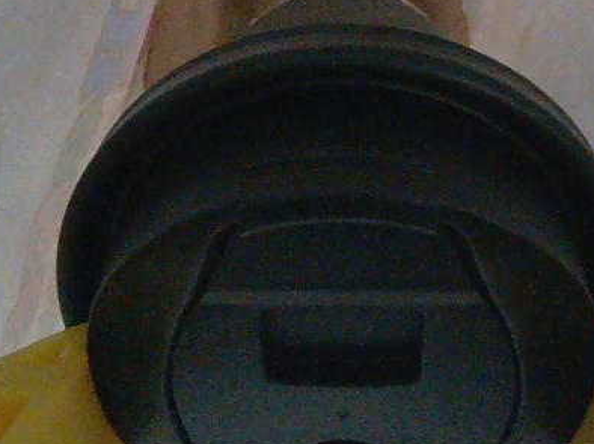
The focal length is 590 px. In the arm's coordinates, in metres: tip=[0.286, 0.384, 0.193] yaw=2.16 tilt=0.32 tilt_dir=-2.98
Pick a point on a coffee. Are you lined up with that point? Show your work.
Coffee: pixel (342, 273)
Going straight down, the gripper lands at: (344, 363)
Gap right in the image ≈ -0.003 m
Gap up in the image ≈ 0.022 m
Image right, in the arm's axes = (cos(yaw), sin(yaw)) = (cos(2.16), sin(2.16)) = (-0.556, 0.831)
Image up, in the arm's axes = (-sin(yaw), cos(yaw)) = (-0.831, -0.556)
Move = gap right × image right + gap up × image up = -0.003 × (-0.556, 0.831) + 0.022 × (-0.831, -0.556) = (-0.017, -0.015) m
Target = tip + move = (0.286, 0.384) + (-0.017, -0.015) = (0.269, 0.369) m
Distance to move = √((-0.017)² + (-0.015)²) = 0.023 m
Lined up (within 0.02 m)? 0.023 ≥ 0.02, so no
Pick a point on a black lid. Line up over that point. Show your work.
Black lid: pixel (358, 124)
Going straight down, the gripper lands at: (344, 363)
Gap right in the image ≈ 0.000 m
Gap up in the image ≈ 0.038 m
Image right, in the arm's axes = (cos(yaw), sin(yaw)) = (cos(2.16), sin(2.16)) = (-0.556, 0.831)
Image up, in the arm's axes = (-sin(yaw), cos(yaw)) = (-0.831, -0.556)
Move = gap right × image right + gap up × image up = 0.000 × (-0.556, 0.831) + 0.038 × (-0.831, -0.556) = (-0.032, -0.021) m
Target = tip + move = (0.286, 0.384) + (-0.032, -0.021) = (0.254, 0.363) m
Distance to move = √((-0.032)² + (-0.021)²) = 0.038 m
Already lined up (within 0.02 m)? 0.038 ≥ 0.02, so no
